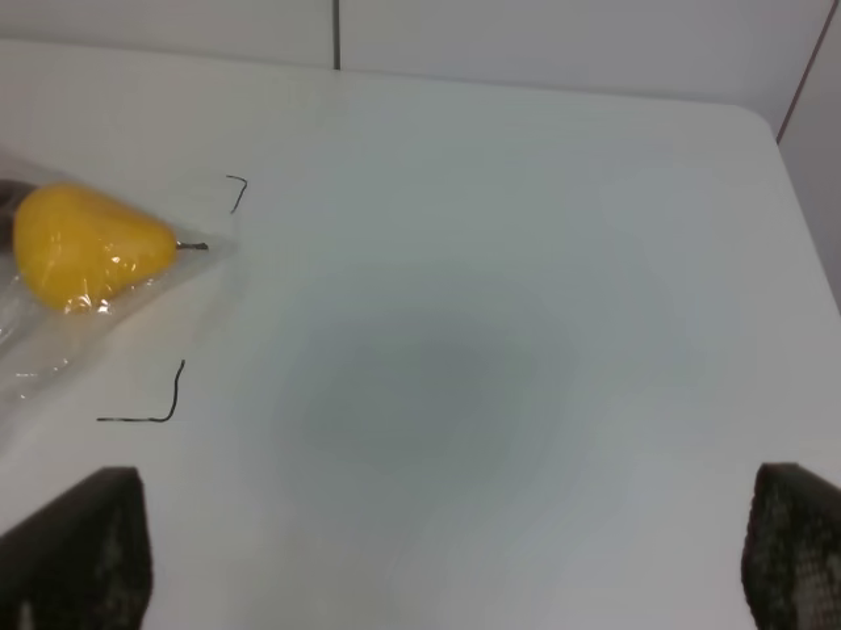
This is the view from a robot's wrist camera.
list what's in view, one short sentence A yellow pear with clear plastic around it, a dark item at the left edge, a white table with black corner marks, and two dark gripper fingers.
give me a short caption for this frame Yellow pear on a white table
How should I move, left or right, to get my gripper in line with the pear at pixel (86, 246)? Left.
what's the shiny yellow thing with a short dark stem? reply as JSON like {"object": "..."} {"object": "pear"}
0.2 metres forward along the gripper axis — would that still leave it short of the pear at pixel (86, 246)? Yep.
